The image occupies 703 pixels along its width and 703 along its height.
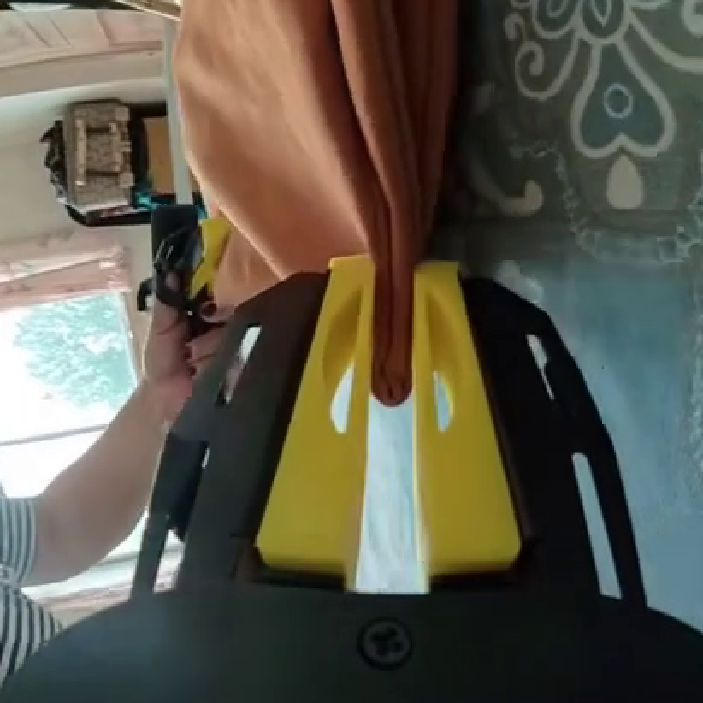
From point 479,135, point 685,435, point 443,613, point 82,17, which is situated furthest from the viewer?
point 82,17

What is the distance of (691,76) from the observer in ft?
0.41

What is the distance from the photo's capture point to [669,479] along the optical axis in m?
0.18

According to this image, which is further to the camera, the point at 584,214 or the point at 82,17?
the point at 82,17

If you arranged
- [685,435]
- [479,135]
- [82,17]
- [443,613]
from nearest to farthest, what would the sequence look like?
[443,613], [685,435], [479,135], [82,17]

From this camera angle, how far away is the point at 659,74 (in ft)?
0.45

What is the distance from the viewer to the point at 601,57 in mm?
159

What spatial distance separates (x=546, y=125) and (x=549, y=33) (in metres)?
0.04

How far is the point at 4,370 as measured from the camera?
169.18 inches

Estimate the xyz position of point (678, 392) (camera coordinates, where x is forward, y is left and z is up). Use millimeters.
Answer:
(171, -133, -21)

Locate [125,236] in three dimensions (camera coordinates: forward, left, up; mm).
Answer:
(3991, 2034, 964)

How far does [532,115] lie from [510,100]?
20 millimetres

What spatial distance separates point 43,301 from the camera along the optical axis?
3978 millimetres

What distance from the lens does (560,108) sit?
0.19 meters

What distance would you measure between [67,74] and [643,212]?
3144 millimetres

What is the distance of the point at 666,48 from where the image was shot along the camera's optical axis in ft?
0.43

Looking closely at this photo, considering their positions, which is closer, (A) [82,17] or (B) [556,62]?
(B) [556,62]

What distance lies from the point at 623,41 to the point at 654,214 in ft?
0.24

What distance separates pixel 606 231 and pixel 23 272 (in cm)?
492.8

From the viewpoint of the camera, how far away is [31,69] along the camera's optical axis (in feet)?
7.09

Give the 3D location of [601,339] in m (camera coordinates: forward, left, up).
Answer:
(0.207, -0.116, 0.003)

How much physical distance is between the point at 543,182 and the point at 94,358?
5.15 meters
